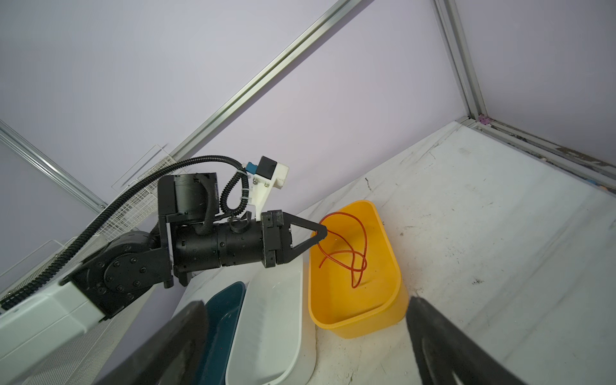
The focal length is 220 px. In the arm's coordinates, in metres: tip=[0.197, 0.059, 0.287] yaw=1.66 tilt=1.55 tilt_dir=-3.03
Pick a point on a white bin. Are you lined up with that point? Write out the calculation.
White bin: at (272, 357)
Spot straight below the gripper: below the picture
Offset right in the picture ≈ -0.277 m
Offset up in the picture ≈ 0.162 m
Picture right, in the arm's axes = (cos(yaw), sin(yaw)) = (cos(1.66), sin(1.66)) = (-0.089, 0.996)
Picture up, in the arm's axes = (-sin(yaw), cos(yaw)) = (-0.996, -0.089)
Move = offset right * picture right + offset up * picture up = -0.277 * (-0.089, 0.996) + 0.162 * (-0.996, -0.089) = (-0.137, -0.290) m
Goal = tip + move = (0.197, 0.059) + (-0.137, -0.290) = (0.060, -0.231) m
Distance to move = sqrt((-0.137)^2 + (-0.290)^2) = 0.321 m
Lined up (within 0.02 m)? 0.321 >= 0.02, so no
